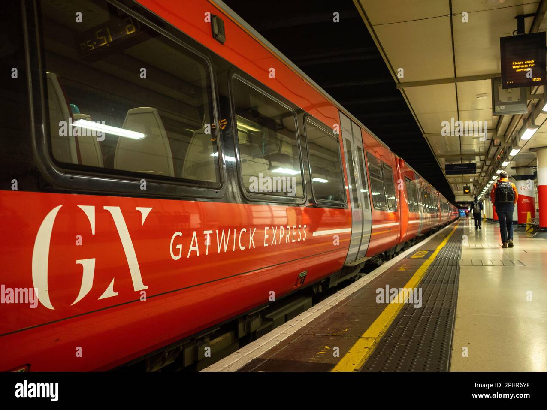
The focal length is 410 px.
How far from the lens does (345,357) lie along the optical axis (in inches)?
109

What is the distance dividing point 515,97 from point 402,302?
604 centimetres

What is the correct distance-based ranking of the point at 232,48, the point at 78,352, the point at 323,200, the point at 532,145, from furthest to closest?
the point at 532,145
the point at 323,200
the point at 232,48
the point at 78,352

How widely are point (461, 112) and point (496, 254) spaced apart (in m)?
5.09

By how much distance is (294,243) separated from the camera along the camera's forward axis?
369 centimetres

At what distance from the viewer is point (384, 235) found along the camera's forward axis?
25.3 ft

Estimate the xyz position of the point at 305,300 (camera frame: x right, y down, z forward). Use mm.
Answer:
(363, 1081, 4606)

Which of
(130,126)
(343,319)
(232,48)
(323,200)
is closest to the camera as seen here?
(130,126)

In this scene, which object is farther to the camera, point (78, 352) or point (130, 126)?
point (130, 126)

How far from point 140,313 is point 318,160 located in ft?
9.99

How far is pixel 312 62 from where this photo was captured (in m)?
9.66

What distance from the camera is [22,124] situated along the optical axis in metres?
1.62

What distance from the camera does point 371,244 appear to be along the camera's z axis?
6649 mm

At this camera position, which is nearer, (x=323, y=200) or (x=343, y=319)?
(x=343, y=319)

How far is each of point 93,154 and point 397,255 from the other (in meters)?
9.43

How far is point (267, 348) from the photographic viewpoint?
2926 mm

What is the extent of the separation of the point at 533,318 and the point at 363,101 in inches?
405

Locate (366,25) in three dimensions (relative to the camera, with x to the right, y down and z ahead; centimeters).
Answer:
(153, -295, 674)

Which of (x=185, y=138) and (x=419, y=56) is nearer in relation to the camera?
(x=185, y=138)

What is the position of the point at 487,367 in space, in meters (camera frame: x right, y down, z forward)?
(1.32, 1.00, 2.52)

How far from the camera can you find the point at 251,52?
11.1 ft

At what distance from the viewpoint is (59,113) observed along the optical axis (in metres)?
1.83

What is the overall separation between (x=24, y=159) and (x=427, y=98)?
35.2ft
